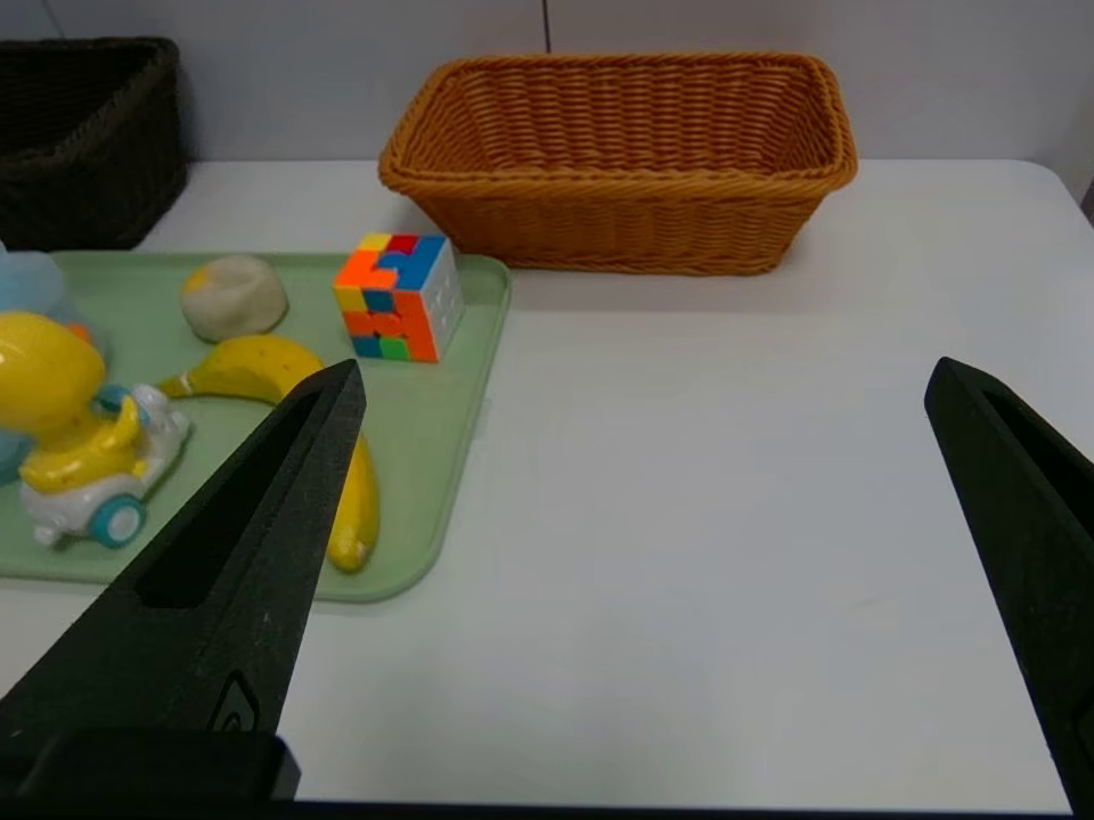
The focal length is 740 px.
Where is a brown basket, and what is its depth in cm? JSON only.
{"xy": [545, 129], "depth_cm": 58.8}
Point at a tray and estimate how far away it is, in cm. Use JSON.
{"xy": [423, 396], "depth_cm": 43.2}
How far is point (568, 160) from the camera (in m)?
0.598
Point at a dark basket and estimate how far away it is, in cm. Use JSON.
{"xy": [64, 152], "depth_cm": 48.4}
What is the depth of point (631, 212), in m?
0.453
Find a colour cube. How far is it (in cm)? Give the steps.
Location: (398, 288)
Edge pixels: (335, 295), (461, 300)
Span in the image = √((461 − 335)² + (300 − 295)²) = 126 px
Physical span ≈ 7.7 cm
Distance from the camera = focal length × physical span / span in the image = 740 × 7.7 / 126 = 45.2 cm
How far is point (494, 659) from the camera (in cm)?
32.2
